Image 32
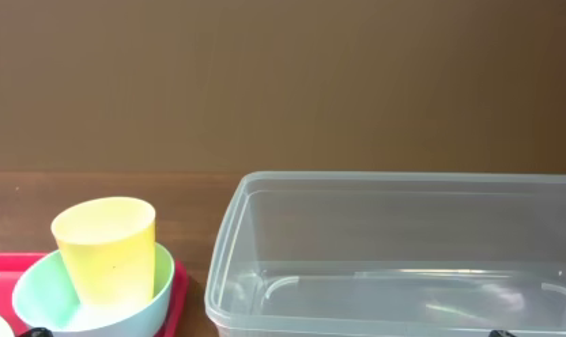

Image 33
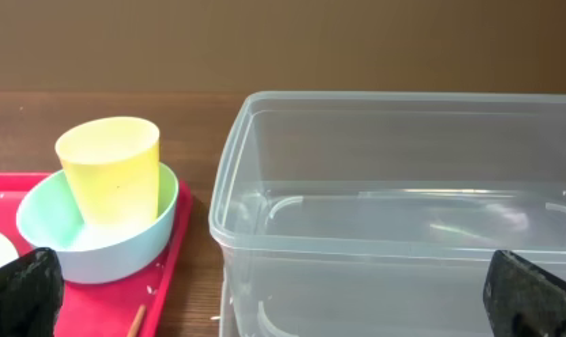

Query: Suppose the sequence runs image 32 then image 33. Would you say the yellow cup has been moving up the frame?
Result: yes
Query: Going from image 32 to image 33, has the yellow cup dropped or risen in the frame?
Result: risen
